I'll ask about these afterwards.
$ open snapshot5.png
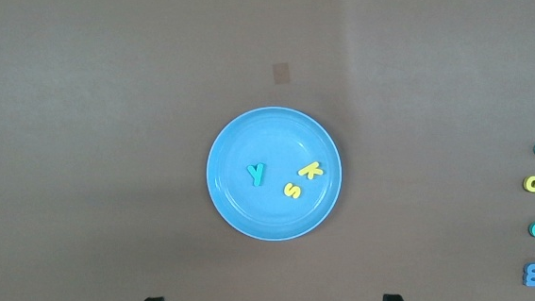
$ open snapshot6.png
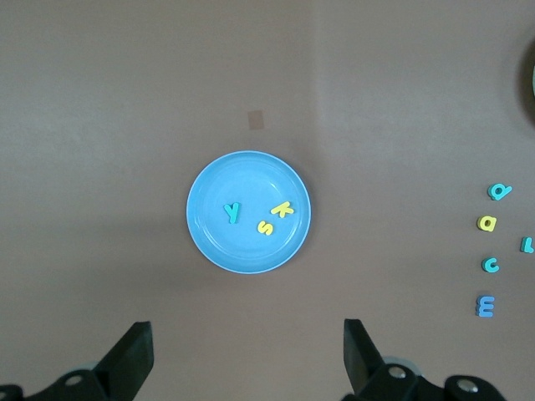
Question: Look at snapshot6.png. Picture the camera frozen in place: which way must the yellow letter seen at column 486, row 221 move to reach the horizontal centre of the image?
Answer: left

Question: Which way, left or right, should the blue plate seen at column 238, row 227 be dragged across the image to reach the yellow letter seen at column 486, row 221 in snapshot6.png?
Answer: right

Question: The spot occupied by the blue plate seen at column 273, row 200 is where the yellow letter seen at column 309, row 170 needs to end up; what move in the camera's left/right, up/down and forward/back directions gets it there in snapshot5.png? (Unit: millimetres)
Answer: 54 millimetres to the left, 46 millimetres down and 8 millimetres forward

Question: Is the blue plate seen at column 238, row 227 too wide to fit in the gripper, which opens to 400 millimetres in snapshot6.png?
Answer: no

